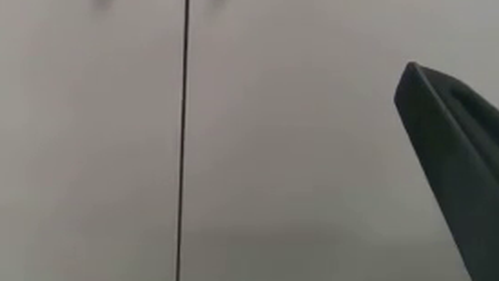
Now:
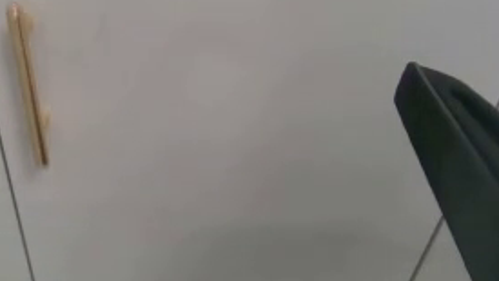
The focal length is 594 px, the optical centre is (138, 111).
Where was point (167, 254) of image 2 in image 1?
[350, 128]
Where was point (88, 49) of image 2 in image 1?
out of view
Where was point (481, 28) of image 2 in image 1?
out of view
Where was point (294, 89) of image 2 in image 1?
out of view
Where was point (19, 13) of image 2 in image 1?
out of view
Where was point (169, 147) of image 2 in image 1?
out of view
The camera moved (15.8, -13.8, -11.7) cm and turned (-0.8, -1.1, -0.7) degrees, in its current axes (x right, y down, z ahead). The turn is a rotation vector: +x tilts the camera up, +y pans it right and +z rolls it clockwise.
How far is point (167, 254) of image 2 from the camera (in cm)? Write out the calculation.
Same point in image 1: (350, 128)
Lens distortion: small
Without the rotation = (350, 128) rotated by (0.8, 1.1, 0.7) degrees = (363, 122)
Disparity in x = 363 - 167 = 196 px
Pixels from centre = 363 - 138 = 225 px
Depth = (focal length * move right - pixels from centre * move ahead) / disparity = (594 * 15.8 - 225 * (-11.7)) / 196 = (9385.2 - (-2632.5)) / 196 = 12017.7 / 196 = 61.3 cm
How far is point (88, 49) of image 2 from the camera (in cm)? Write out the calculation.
Same point in image 1: out of view, so can't triangulate
Depth: about 42.5 cm
